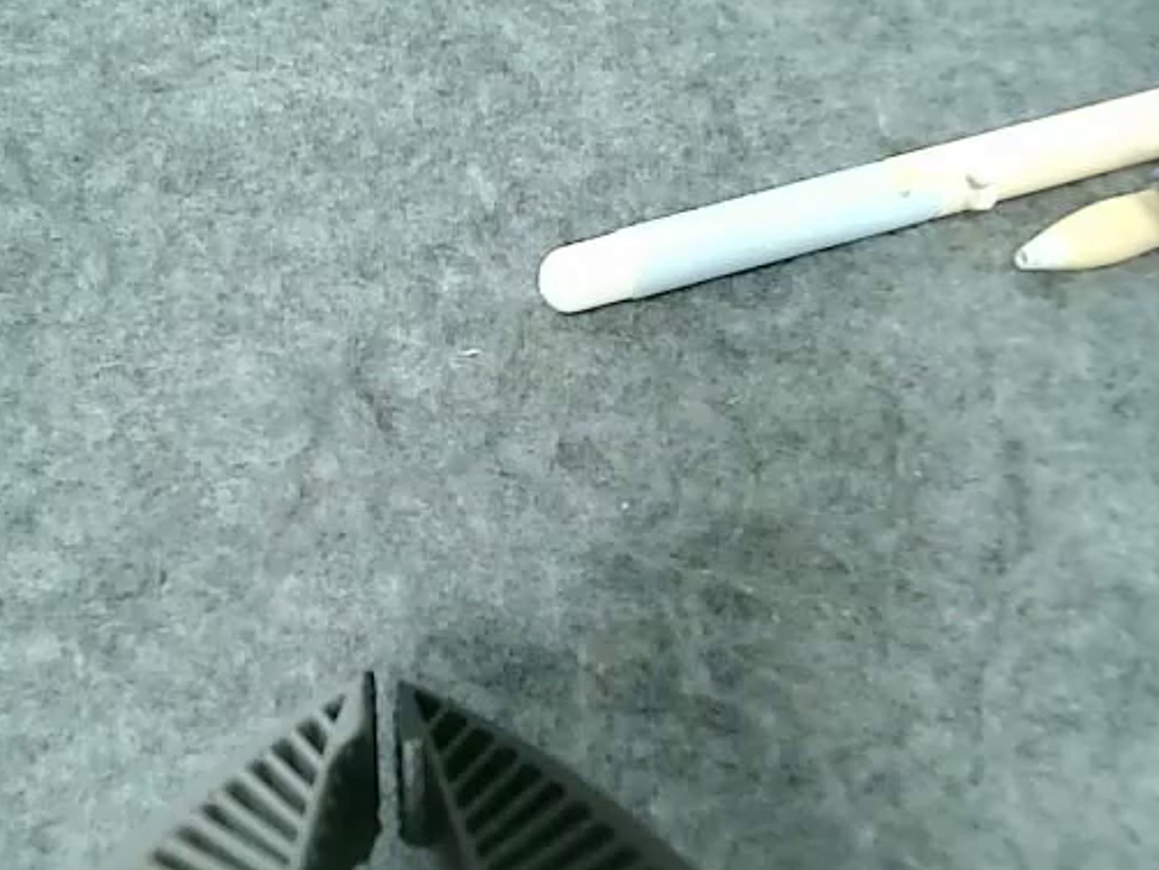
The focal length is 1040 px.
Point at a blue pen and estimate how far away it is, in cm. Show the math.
Location: (880, 195)
Edge pixels: (866, 165), (884, 232)
Size in the image = √((884 - 866)² + (232 - 165)²) = 69 px
Physical size ≈ 1.2 cm
Distance from the camera = focal length · physical size / size in the image = 1040 · 1.2 / 69 = 18.1 cm
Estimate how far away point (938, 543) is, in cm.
16.9
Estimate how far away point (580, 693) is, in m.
0.16
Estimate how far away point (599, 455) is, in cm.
17.4
